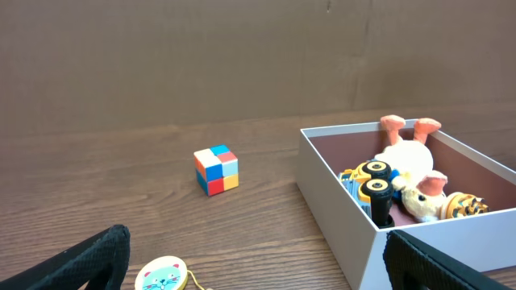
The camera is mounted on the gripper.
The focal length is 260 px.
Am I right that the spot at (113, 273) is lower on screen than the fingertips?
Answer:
Yes.
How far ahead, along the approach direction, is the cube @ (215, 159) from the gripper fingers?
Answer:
I'd say 25.5 centimeters.
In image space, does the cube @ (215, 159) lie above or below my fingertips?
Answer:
In the 2D image, the cube @ (215, 159) is above the fingertips.
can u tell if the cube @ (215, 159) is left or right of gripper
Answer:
From what I can see, left.
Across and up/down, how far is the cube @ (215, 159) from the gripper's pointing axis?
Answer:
You'd move 6.1 centimeters to the left and 10.9 centimeters down.
